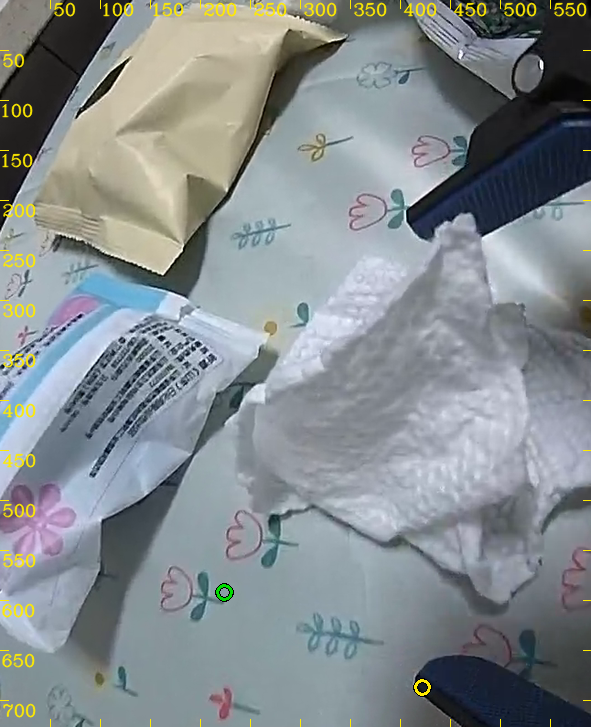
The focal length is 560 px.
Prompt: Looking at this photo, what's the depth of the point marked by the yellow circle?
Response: Maybe 0.100 m.

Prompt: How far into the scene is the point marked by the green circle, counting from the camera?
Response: I'd estimate 0.157 m.

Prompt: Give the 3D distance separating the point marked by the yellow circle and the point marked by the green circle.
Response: Approximately 0.075 m.

